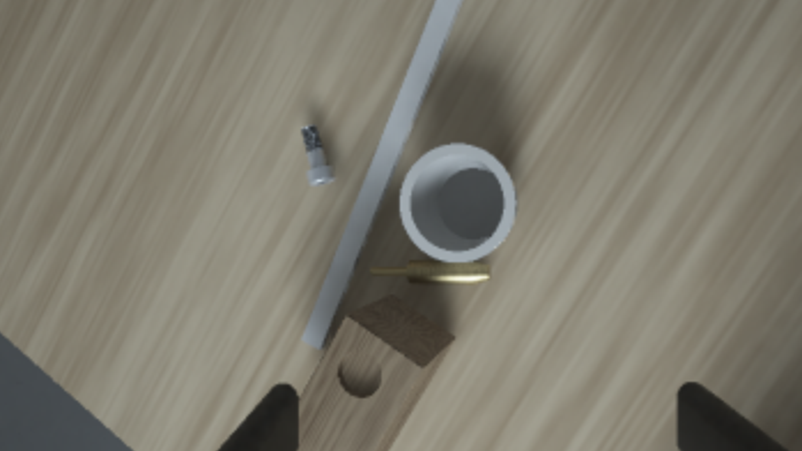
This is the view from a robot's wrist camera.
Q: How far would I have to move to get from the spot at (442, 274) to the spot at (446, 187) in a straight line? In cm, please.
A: 3.7 cm
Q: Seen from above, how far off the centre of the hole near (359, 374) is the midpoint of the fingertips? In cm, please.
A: 5.4 cm
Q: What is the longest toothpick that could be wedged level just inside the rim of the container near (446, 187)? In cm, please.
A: 3.6 cm
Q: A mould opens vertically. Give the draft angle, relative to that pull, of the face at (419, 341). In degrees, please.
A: 0 deg
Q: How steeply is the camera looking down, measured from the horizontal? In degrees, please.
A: 71 deg
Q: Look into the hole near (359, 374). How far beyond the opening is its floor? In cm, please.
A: 0.4 cm
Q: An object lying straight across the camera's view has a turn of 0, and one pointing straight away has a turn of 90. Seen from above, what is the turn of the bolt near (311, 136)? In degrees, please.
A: 74 deg
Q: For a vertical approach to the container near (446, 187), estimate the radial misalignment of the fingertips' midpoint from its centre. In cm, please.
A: 6.1 cm
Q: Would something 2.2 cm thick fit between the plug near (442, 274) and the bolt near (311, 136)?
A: Yes
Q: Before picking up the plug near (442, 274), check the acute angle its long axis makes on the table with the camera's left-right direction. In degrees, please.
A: 1 deg
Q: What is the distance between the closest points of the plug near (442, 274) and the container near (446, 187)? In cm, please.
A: 0.4 cm
